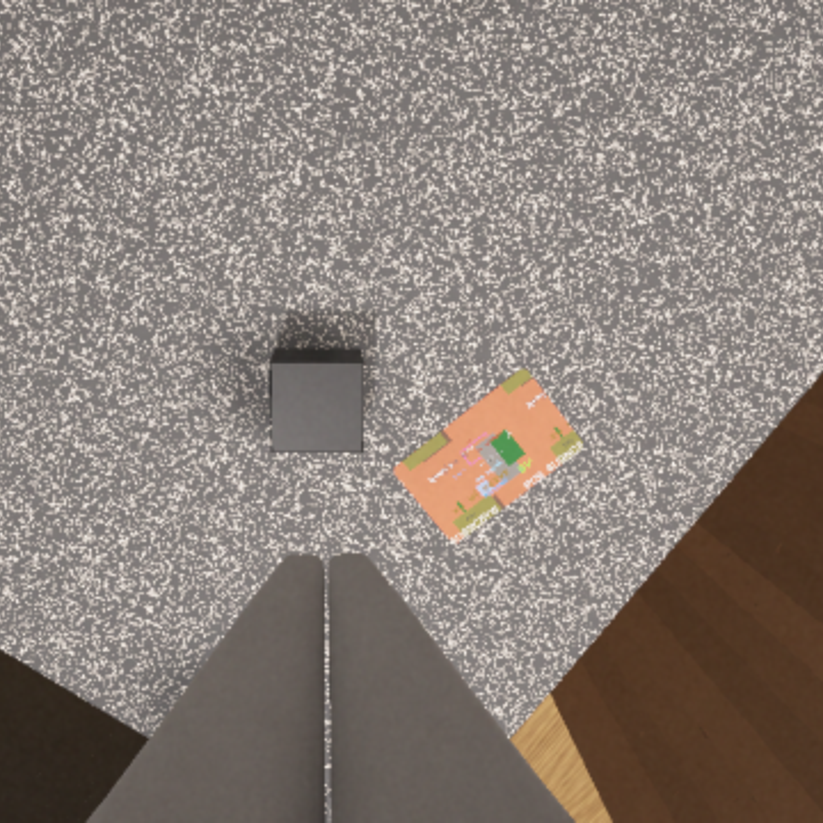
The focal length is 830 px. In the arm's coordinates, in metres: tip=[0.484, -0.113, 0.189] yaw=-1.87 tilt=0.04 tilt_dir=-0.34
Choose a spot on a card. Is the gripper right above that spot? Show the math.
Card: pixel (488, 456)
Going straight down, the gripper lands at: (323, 339)
Gap right in the image ≈ 0.084 m
Gap up in the image ≈ -0.062 m
Image right, in the arm's axes = (cos(yaw), sin(yaw)) = (cos(-1.87), sin(-1.87)) = (-0.295, -0.956)
Image up, in the arm's axes = (-sin(yaw), cos(yaw)) = (0.956, -0.295)
Move = gap right × image right + gap up × image up = 0.084 × (-0.295, -0.956) + (-0.062) × (0.956, -0.295) = (-0.084, -0.062) m
Target = tip + move = (0.484, -0.113) + (-0.084, -0.062) = (0.400, -0.175) m
Distance to move = √((-0.084)² + (-0.062)²) = 0.104 m
Lined up (within 0.02 m)? 0.104 ≥ 0.02, so no
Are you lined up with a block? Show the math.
Block: pixel (316, 401)
Going straight down, the gripper lands at: (323, 339)
Gap right in the image ≈ -0.003 m
Gap up in the image ≈ -0.023 m
Image right, in the arm's axes = (cos(yaw), sin(yaw)) = (cos(-1.87), sin(-1.87)) = (-0.295, -0.956)
Image up, in the arm's axes = (-sin(yaw), cos(yaw)) = (0.956, -0.295)
Move = gap right × image right + gap up × image up = -0.003 × (-0.295, -0.956) + (-0.023) × (0.956, -0.295) = (-0.021, 0.010) m
Target = tip + move = (0.484, -0.113) + (-0.021, 0.010) = (0.463, -0.103) m
Distance to move = √((-0.021)² + 0.010²) = 0.023 m
Lined up (within 0.02 m)? 0.023 ≥ 0.02, so no
